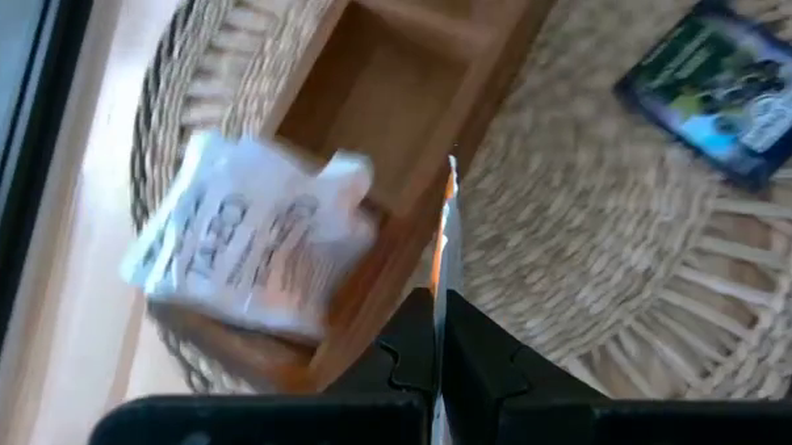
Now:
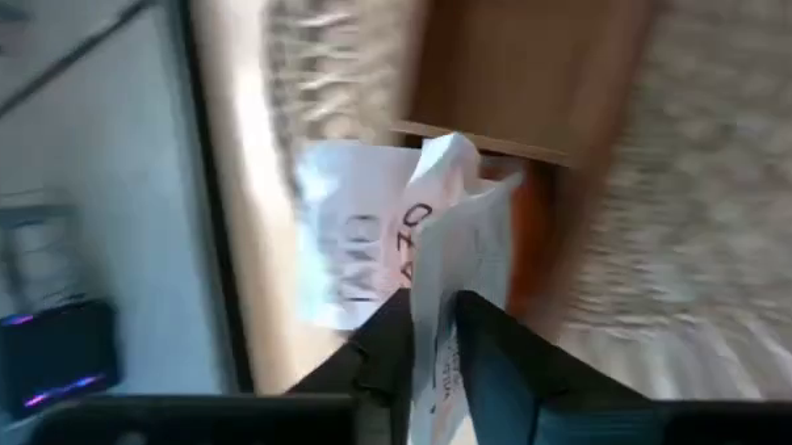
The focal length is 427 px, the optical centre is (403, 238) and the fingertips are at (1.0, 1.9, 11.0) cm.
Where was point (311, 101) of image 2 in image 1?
[186, 106]
